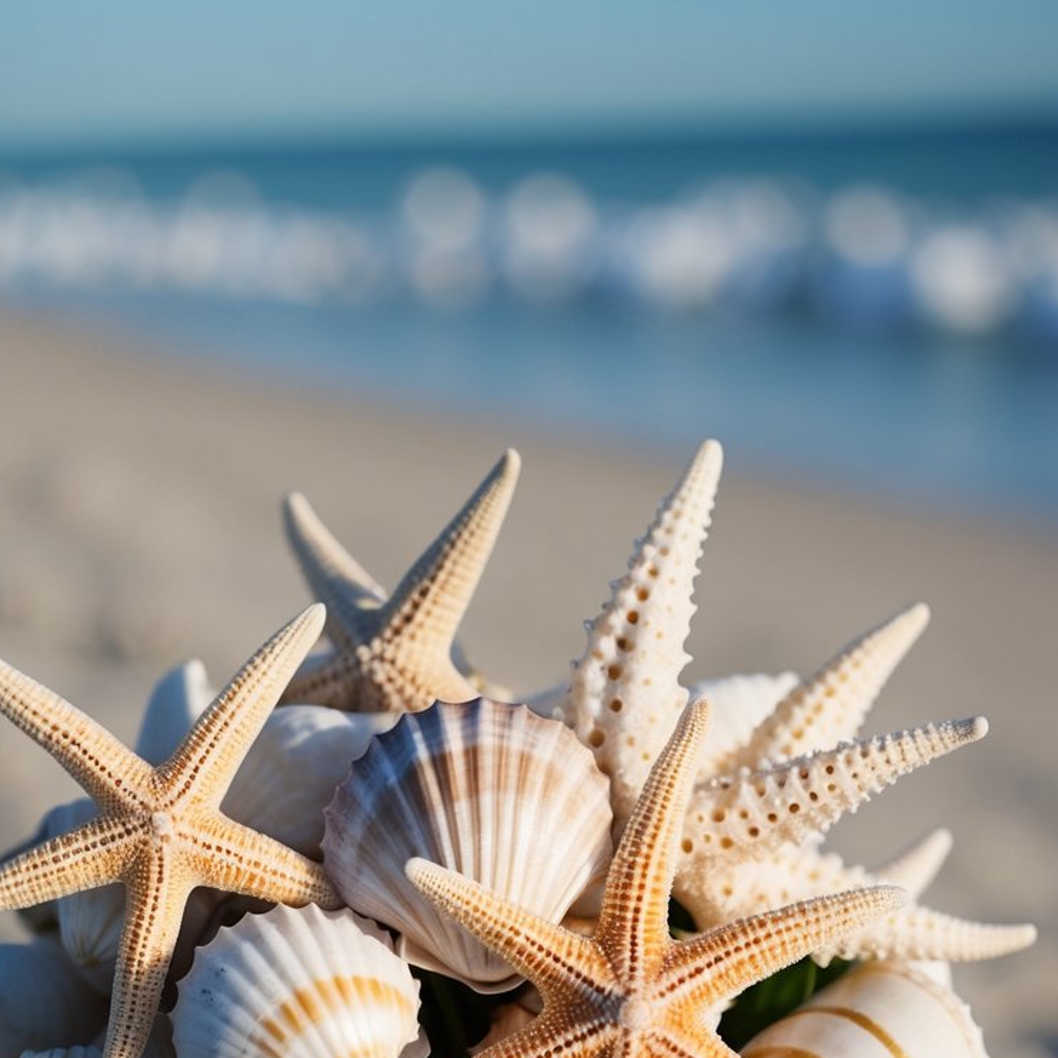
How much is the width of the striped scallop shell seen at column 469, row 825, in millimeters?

58 millimeters, roughly.

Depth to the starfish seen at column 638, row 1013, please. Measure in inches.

Depth: 20.0 inches.

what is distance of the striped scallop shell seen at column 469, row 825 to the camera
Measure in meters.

Maybe 0.507 meters.

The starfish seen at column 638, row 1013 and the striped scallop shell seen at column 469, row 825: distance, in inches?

Looks like 2.0 inches.

